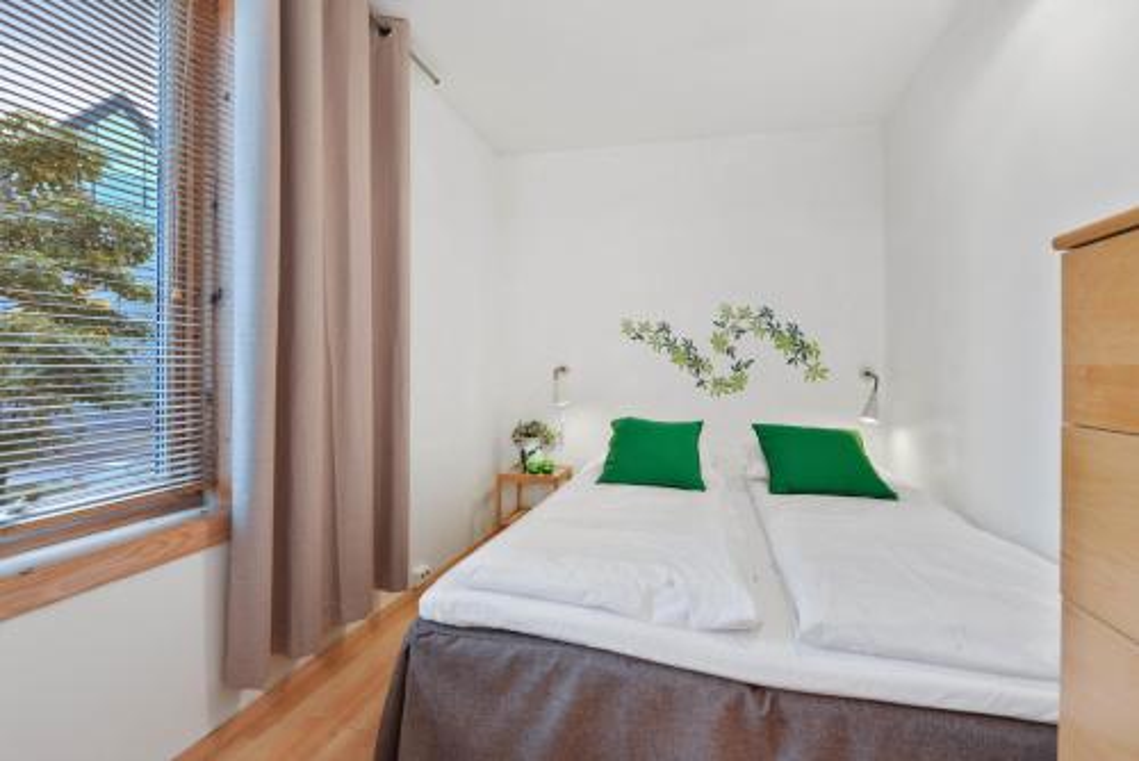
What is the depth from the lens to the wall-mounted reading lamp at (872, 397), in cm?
278.9
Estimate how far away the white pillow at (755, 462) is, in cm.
267.7
